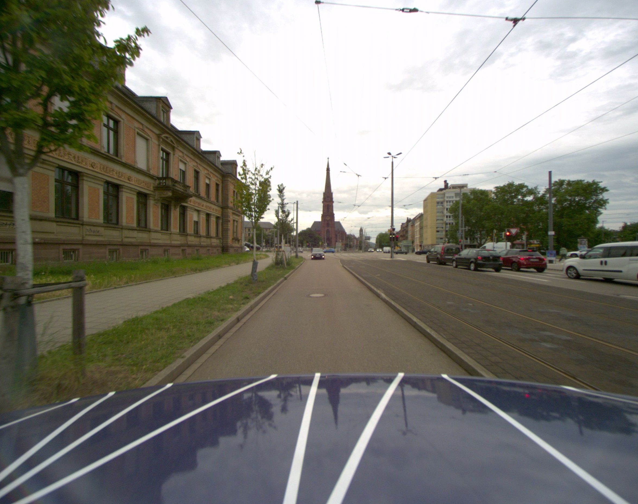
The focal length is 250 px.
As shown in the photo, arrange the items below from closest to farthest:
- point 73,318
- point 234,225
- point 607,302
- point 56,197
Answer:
point 73,318, point 607,302, point 56,197, point 234,225

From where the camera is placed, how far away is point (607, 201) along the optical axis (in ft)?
185

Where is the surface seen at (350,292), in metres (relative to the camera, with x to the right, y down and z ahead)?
(1.15, 1.48, 9.01)

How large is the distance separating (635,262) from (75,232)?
83.7 ft

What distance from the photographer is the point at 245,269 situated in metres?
16.6

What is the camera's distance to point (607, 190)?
55.0 meters

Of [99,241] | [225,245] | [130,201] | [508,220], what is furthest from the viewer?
[508,220]

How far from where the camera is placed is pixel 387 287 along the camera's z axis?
367 inches

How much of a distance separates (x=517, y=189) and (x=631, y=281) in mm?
70989

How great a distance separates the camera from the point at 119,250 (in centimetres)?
1558

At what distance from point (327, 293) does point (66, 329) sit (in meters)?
7.03

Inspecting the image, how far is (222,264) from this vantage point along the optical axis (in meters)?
18.2

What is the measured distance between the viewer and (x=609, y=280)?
35.7 feet

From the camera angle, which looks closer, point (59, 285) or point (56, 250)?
point (59, 285)

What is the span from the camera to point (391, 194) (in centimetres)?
3336

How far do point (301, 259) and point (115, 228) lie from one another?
56.5 ft

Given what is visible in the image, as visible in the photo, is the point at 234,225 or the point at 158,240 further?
the point at 234,225

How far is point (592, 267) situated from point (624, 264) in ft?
4.31

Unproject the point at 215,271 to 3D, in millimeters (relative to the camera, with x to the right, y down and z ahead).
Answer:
(-6433, 1191, 15184)

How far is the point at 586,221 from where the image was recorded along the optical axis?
55479mm

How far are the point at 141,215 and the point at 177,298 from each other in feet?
48.7

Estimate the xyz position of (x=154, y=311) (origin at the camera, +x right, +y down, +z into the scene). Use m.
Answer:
(-4.01, 1.46, 6.00)

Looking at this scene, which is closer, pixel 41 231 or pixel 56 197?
pixel 41 231
